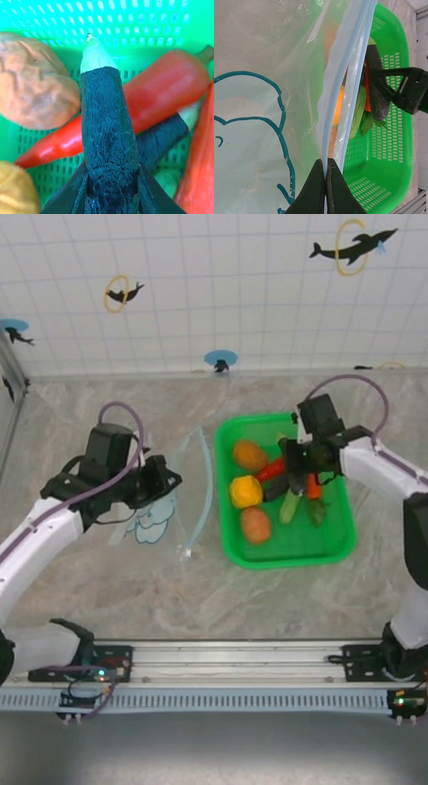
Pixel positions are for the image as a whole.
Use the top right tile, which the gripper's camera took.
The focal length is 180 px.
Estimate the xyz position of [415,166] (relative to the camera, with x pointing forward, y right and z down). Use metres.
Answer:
(0.636, 0.349, 0.222)

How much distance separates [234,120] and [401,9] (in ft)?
2.10

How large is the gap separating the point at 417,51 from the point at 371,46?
21.82 inches

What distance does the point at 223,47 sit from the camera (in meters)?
0.23

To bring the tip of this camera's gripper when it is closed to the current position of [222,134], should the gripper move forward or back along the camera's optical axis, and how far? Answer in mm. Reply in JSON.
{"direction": "forward", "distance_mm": 133}

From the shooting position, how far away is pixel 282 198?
28.1cm

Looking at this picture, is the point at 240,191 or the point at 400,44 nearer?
the point at 240,191

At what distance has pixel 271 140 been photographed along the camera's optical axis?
27.5 centimetres

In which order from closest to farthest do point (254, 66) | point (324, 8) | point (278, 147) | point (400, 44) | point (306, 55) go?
point (254, 66)
point (278, 147)
point (306, 55)
point (324, 8)
point (400, 44)

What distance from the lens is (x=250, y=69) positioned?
255 millimetres

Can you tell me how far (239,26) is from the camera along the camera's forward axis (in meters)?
0.25

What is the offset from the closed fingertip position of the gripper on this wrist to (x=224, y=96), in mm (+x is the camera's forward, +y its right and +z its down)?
(135, -130, -47)

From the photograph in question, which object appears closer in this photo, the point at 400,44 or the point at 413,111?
the point at 413,111

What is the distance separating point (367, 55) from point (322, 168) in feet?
0.91

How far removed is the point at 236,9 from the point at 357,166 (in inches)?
14.89

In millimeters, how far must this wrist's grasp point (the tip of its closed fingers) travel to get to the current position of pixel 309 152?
224

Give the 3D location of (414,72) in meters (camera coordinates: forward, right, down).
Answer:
(0.264, 0.143, -0.053)

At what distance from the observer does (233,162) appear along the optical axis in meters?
0.24

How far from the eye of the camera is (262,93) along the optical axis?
265mm

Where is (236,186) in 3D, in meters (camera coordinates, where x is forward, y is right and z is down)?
(0.239, -0.116, 0.109)

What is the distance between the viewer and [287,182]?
0.29 metres

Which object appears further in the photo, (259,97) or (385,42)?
(385,42)

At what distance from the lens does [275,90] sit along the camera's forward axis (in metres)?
0.28

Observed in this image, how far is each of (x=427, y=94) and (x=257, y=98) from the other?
255mm

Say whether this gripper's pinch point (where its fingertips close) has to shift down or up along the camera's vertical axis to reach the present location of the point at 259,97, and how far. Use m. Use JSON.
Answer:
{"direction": "up", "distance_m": 0.048}

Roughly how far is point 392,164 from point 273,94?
0.995 feet

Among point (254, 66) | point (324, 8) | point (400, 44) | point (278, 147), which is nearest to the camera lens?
point (254, 66)
